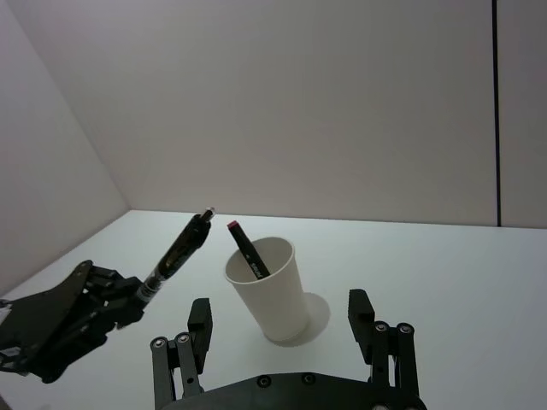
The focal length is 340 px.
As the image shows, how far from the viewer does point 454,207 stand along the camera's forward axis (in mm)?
494

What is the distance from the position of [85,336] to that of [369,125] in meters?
0.43

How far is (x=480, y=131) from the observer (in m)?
0.42

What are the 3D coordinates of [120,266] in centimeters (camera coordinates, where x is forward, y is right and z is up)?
(73.8, -33.0, -13.5)

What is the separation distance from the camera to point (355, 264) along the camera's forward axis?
511mm

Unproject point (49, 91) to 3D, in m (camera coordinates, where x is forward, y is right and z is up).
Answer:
(0.849, -0.563, 0.290)

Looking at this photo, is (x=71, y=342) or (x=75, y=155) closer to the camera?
(x=71, y=342)

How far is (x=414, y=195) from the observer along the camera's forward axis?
1.700 feet

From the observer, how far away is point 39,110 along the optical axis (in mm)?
833

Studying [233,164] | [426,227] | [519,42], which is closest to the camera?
[519,42]

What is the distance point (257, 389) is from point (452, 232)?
18.72 inches

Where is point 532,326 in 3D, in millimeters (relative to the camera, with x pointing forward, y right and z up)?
(347, 273, -126)

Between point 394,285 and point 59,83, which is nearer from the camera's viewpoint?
point 394,285

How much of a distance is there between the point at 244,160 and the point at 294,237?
0.598 feet

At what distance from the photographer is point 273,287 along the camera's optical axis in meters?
0.37

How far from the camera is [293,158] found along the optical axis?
605mm

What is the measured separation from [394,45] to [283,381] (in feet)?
1.40

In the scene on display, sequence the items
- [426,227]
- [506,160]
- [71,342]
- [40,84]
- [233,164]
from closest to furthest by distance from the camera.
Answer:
[71,342] → [506,160] → [426,227] → [233,164] → [40,84]

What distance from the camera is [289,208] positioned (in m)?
0.68

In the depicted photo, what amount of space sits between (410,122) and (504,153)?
12.0 cm

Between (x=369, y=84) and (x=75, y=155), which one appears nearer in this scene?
(x=369, y=84)

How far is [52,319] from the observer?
251 millimetres

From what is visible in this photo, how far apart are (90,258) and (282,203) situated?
50.8 cm
